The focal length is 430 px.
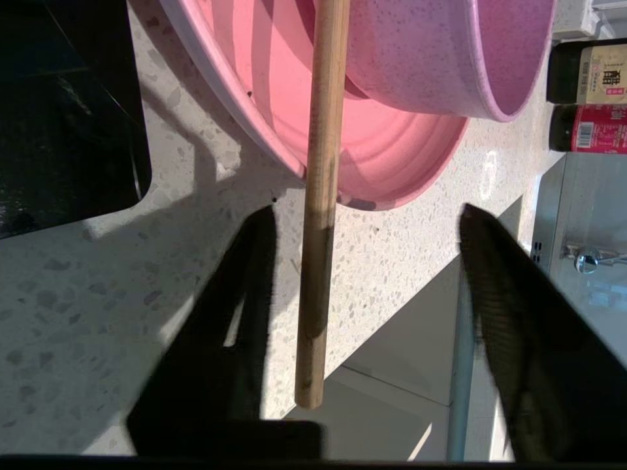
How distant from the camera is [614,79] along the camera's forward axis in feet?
1.378

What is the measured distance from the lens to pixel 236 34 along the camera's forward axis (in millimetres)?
109

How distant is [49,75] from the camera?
79 mm

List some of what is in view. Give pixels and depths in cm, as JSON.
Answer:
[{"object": "pink plate", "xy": [393, 156], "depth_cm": 18.0}, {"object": "pink bowl", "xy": [432, 59], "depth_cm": 11.5}, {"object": "counter", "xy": [41, 340], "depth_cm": 9.2}, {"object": "wooden chopstick", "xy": [321, 196], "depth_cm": 10.7}]

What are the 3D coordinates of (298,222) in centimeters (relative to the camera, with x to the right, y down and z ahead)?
(-0.5, -0.5, 15.9)

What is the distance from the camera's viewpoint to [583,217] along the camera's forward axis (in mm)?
864

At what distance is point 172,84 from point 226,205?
0.120 feet

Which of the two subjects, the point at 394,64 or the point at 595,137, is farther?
the point at 595,137

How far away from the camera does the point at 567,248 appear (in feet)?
2.936

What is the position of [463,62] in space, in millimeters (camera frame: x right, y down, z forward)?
(39, -45, 110)

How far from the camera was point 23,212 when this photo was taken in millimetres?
81

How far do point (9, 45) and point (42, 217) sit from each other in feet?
0.100

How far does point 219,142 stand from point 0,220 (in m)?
0.057

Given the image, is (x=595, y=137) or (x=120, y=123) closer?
(x=120, y=123)

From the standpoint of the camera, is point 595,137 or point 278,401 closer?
point 278,401

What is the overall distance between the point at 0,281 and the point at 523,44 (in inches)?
7.40

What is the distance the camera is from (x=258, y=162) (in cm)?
13.5

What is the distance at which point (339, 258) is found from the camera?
0.183 m
